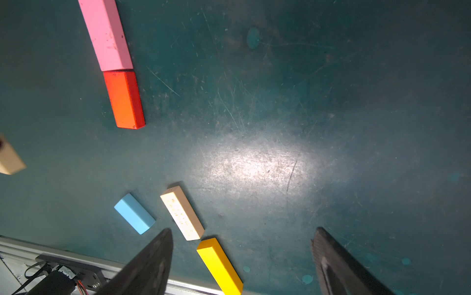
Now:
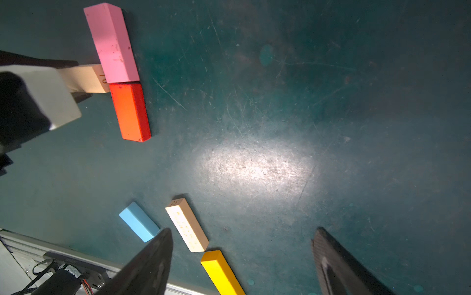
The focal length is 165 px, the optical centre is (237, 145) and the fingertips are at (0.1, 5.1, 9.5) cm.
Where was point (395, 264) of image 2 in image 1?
[383, 238]
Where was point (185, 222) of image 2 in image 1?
[180, 209]
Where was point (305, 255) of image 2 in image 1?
[298, 236]
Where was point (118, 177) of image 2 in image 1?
[113, 168]
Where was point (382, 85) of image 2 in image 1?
[361, 62]
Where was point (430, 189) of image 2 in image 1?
[410, 160]
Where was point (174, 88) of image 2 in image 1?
[166, 75]
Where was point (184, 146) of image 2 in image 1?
[177, 132]
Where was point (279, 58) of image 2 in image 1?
[265, 41]
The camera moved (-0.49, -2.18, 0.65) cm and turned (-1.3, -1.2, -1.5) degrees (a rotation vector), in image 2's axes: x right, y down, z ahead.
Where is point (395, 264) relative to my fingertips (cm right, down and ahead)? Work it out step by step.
Same point in image 1: (383, 238)
Lens distortion: small
Without the rotation = (383, 238) rotated by (1.3, 1.2, 1.5) degrees = (385, 239)
Parallax in y = 239 − 264 = -25 px
Pixels from centre = 239 − 145 = 94 px
Depth = (focal length × move down − pixels from centre × move ahead) ÷ parallax = (165 × (-2.18) − 94 × 0.65) ÷ (-25) = (-359.7 − 61.1) ÷ (-25) = -420.8 ÷ (-25) = 16.8 cm
Right of the camera ≈ 16.2 cm
Down from the camera ≈ 11.3 cm
From the fingertips = (right, down, depth) − fingertips = (16.2, 11.3, 16.8) − (0.1, 5.1, 9.5) = (16.1, 6.2, 7.3) cm
Would closing now pinch that exact spot? no
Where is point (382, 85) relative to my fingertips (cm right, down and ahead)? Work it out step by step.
Same point in image 1: (361, 62)
Lens distortion: small
Without the rotation = (361, 62) rotated by (1.3, 1.2, 1.5) degrees = (370, 59)
Parallax in y = 59 − 85 = -26 px
Pixels from centre = 59 − 145 = -86 px
Depth = (focal length × move down − pixels from centre × move ahead) ÷ parallax = (165 × (-2.18) − (-86) × 0.65) ÷ (-26) = (-359.7 − (-55.9)) ÷ (-26) = -303.8 ÷ (-26) = 11.7 cm
Right of the camera ≈ 10.3 cm
Down from the camera ≈ -4.0 cm
From the fingertips = (right, down, depth) − fingertips = (10.3, -4.0, 11.7) − (0.1, 5.1, 9.5) = (10.2, -9.1, 2.2) cm
Would closing now pinch that exact spot? no
